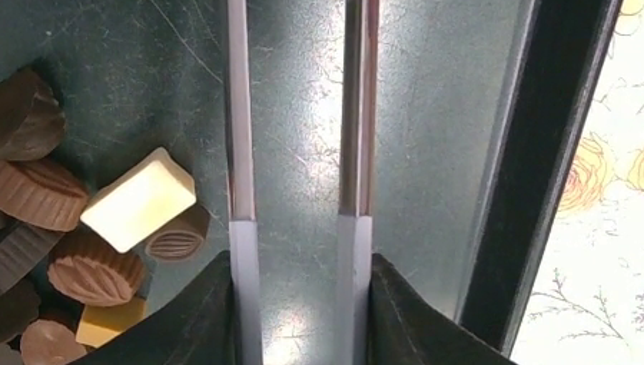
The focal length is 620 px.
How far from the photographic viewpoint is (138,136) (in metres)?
0.214

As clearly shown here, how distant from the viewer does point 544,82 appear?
0.697ft

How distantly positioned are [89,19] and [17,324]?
4.63 inches

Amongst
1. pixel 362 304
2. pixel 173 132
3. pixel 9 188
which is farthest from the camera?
pixel 173 132

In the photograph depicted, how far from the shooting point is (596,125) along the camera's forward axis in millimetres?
236

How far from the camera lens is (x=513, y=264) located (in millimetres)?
243

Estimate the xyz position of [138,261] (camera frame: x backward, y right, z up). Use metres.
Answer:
(-0.239, -0.072, -0.031)

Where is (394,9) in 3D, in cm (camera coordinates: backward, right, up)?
(-20.2, 2.4, 5.7)

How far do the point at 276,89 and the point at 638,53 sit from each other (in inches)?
5.15

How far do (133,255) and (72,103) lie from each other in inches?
2.55

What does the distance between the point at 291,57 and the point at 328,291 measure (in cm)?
10.6

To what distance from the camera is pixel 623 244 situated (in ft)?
0.885

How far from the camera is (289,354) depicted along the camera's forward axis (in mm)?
281

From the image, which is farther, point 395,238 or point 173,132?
point 395,238

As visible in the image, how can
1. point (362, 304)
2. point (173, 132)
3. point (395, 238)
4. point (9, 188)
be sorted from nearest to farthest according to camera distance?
point (362, 304), point (9, 188), point (173, 132), point (395, 238)

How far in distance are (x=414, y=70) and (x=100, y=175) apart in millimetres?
118

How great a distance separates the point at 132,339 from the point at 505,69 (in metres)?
0.170

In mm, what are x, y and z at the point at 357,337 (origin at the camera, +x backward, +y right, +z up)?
(-120, 7, -30)

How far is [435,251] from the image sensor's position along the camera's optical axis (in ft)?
0.847

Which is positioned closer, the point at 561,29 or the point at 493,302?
the point at 561,29

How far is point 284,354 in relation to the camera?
0.920 ft

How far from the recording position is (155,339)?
0.296 ft
